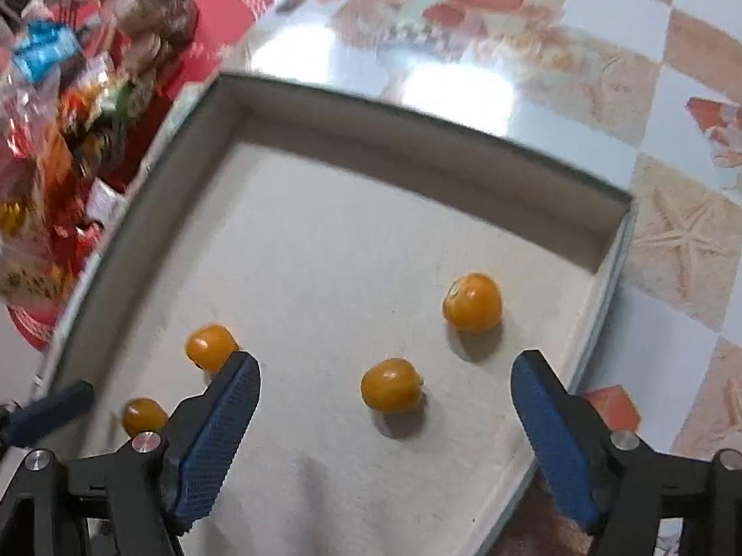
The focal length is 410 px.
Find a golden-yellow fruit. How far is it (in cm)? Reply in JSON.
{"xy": [392, 385], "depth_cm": 13.8}
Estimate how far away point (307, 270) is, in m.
0.182
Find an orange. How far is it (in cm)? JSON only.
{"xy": [474, 300], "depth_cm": 14.2}
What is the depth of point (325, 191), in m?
0.194
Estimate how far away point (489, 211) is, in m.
0.171
